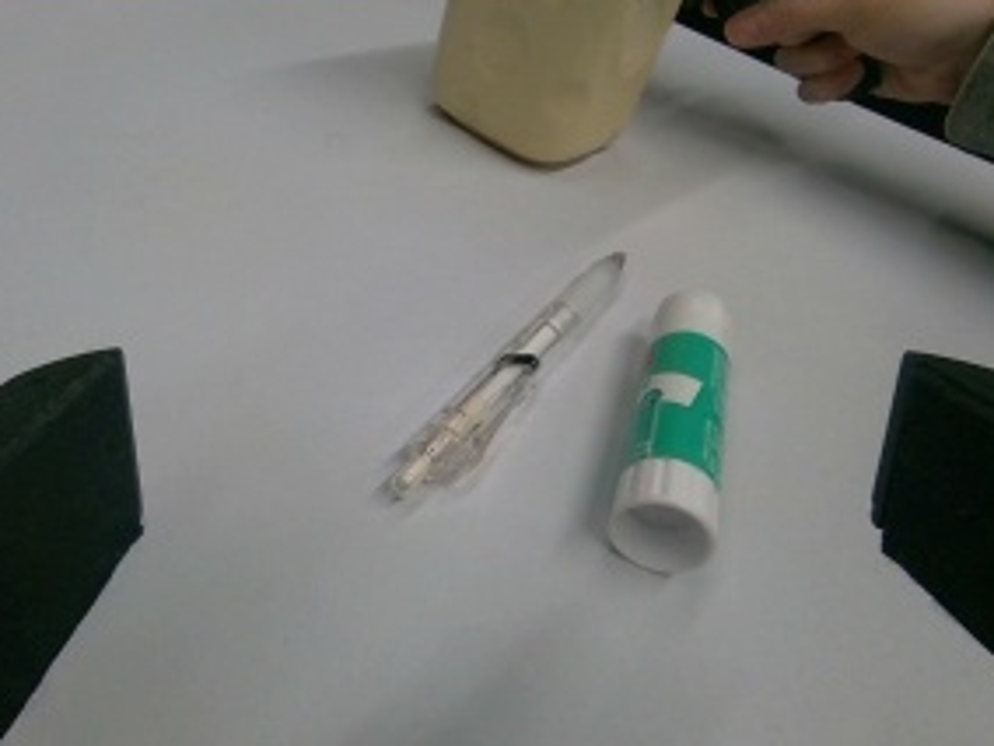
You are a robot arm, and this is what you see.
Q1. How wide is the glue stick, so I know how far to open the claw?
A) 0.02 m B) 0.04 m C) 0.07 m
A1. A

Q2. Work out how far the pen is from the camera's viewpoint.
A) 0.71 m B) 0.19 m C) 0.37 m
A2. B

